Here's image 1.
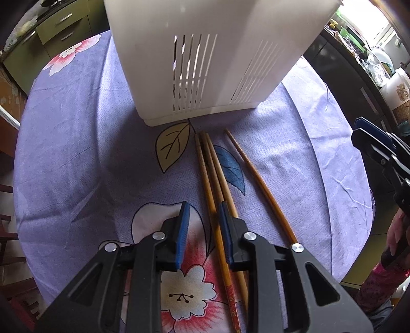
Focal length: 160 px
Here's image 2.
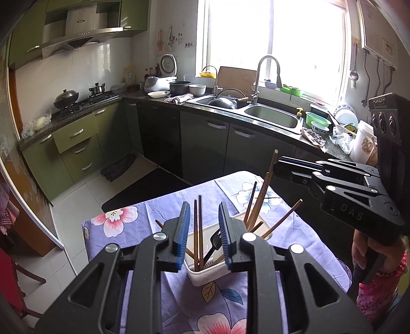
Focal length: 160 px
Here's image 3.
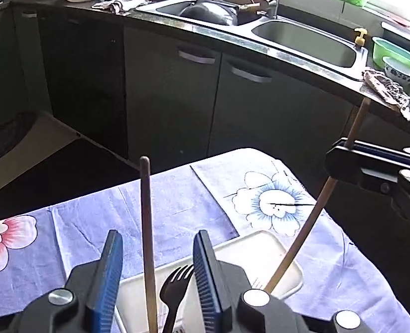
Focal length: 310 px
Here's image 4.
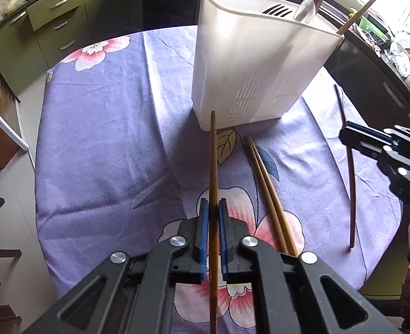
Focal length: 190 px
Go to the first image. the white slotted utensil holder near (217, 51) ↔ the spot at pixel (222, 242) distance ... 14.0 cm
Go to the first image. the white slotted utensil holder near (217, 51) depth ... 7.5 cm
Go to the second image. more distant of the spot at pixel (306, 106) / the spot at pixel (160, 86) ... The spot at pixel (160, 86)
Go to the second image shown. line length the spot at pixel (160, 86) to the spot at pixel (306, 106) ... 127.8 cm
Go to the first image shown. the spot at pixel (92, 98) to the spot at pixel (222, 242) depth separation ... 2.0 cm
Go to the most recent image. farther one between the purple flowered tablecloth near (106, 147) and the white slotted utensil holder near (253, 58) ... The purple flowered tablecloth
